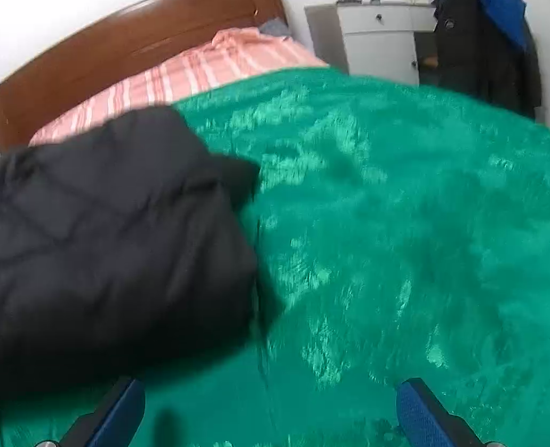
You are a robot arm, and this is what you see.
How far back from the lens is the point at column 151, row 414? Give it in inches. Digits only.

4.5

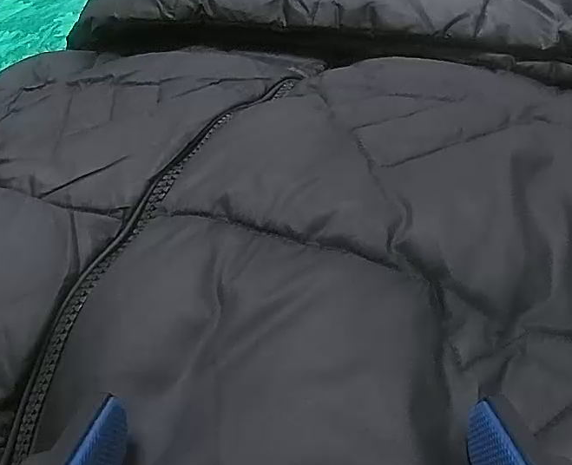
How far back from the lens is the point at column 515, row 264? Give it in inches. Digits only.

5.9

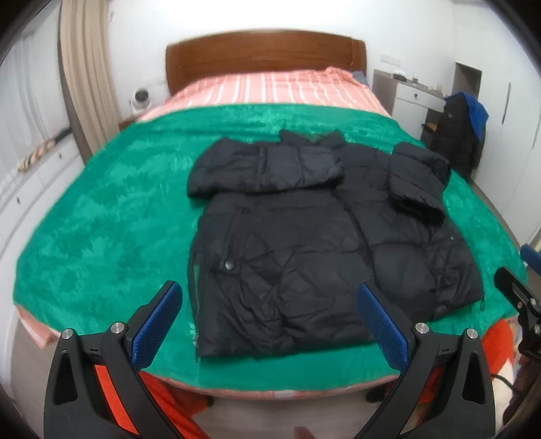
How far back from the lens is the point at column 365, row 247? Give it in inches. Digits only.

11.2

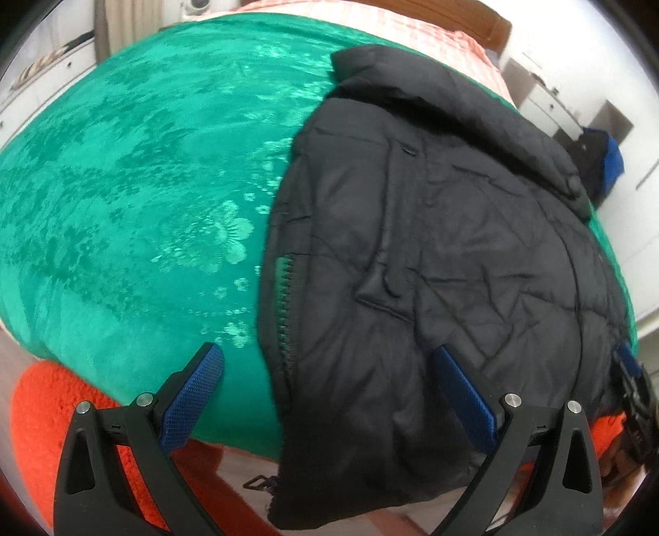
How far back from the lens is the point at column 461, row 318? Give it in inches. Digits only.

4.5

